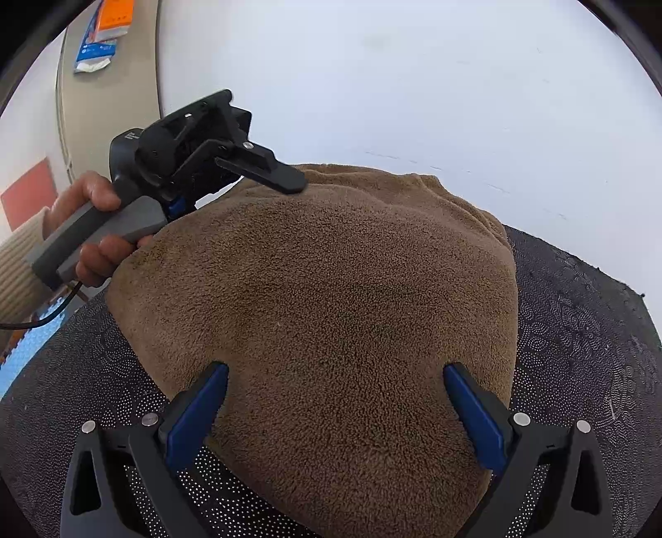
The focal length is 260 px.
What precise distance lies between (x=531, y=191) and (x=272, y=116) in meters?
0.546

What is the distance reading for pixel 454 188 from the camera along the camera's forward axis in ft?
1.331

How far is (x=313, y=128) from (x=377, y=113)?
14.1 cm

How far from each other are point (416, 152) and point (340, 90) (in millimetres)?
188

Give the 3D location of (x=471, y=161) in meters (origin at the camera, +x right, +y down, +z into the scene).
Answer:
(0.241, -0.214, 0.359)

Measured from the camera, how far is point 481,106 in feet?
0.949

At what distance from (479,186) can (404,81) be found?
230mm

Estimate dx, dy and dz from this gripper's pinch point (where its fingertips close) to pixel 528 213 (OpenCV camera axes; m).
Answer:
(0.351, -0.164, 0.218)

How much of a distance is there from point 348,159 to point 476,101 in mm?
279

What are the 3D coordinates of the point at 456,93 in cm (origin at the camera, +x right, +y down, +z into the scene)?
(20.5, -31.5, 29.5)

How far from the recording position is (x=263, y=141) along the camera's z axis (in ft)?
1.697

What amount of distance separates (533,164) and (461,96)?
0.166 metres

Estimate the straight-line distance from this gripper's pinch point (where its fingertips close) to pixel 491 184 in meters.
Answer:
0.420

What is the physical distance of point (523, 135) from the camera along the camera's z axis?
279 millimetres

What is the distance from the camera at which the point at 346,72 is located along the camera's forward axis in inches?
13.80

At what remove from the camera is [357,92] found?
37.3cm

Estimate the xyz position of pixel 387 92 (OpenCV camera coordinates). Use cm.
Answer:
(9.7, -33.8, 35.0)

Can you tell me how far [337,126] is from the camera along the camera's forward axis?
43.7 cm

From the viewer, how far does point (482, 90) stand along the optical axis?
0.270 m

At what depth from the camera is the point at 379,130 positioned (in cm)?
40.8
